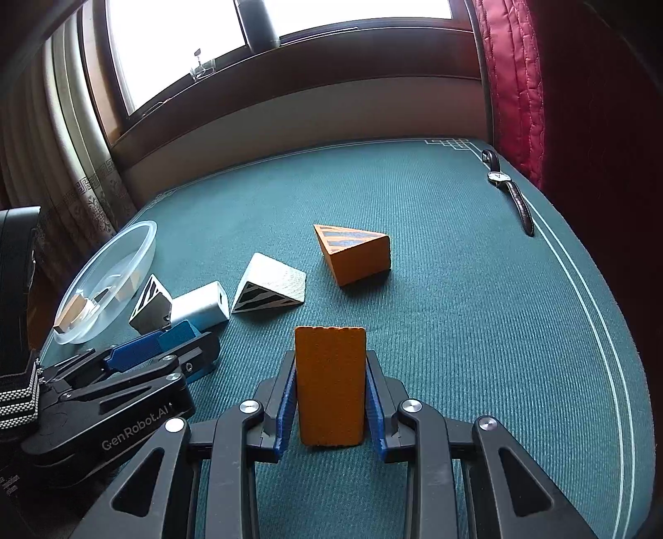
For the log: distance between the surface at [321, 480] and the surface at [378, 427], in centimetres? Just the number. 5.5
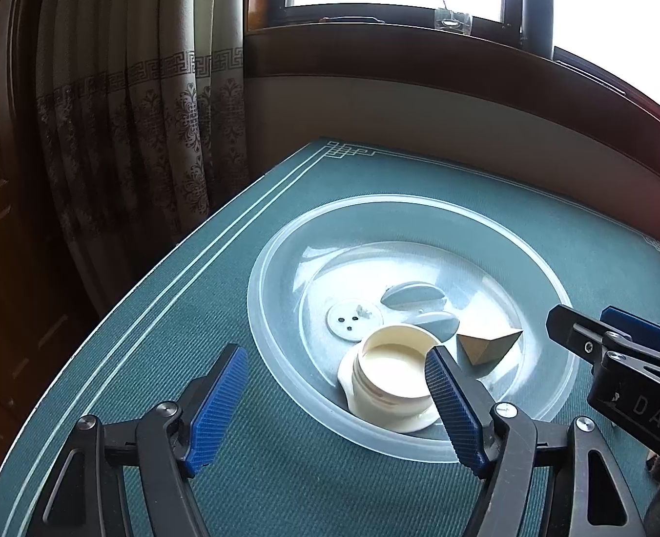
For the log: distance between the surface at [84, 207] and the surface at [377, 203], in centimetres? Just the number. 79.5
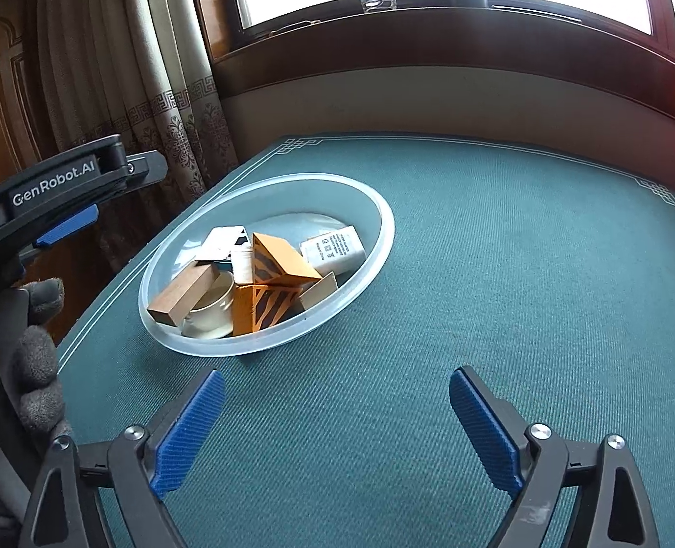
For the log: distance between the surface at [565, 380] and the surface at [577, 161], in centimetres? Just the number. 37.8
